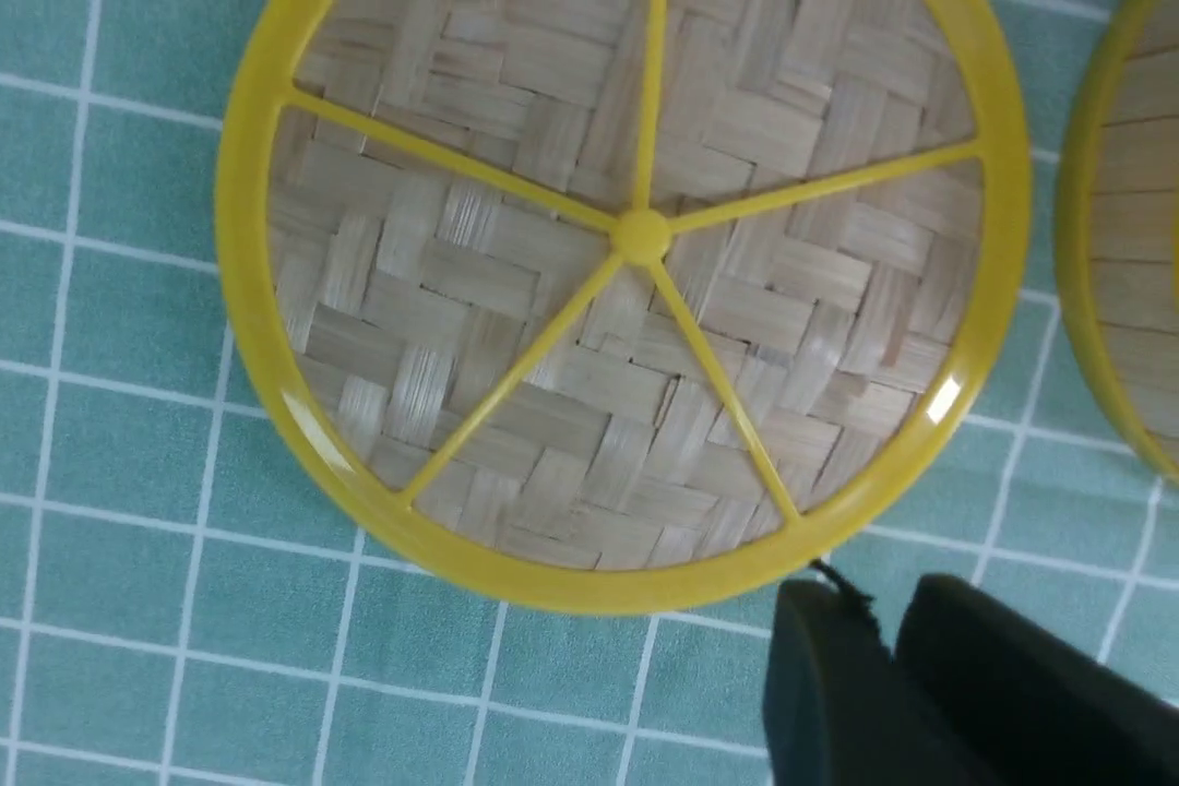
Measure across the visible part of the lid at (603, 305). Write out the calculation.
Physical size ~ 21.6 cm
Edge pixels: (229, 305), (1011, 305)
Size in pixels = 1011 - 229 = 782 px
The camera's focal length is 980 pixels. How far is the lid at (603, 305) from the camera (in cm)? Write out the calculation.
Depth = focal length * physical size / size in pixels = 980 * 21.6 / 782 = 27.1 cm
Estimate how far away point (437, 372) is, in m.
0.27
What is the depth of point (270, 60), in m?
0.26
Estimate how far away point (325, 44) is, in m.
0.26
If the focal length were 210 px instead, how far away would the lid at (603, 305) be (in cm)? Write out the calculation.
Depth = focal length * physical size / size in pixels = 210 * 21.6 / 782 = 5.8 cm
